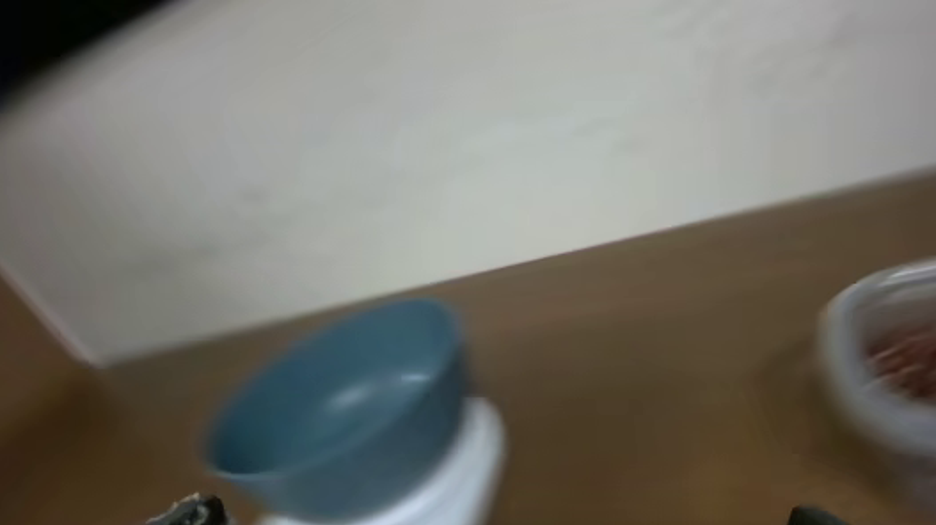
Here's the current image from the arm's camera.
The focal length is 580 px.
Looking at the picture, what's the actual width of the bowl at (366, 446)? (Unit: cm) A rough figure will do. 13 cm
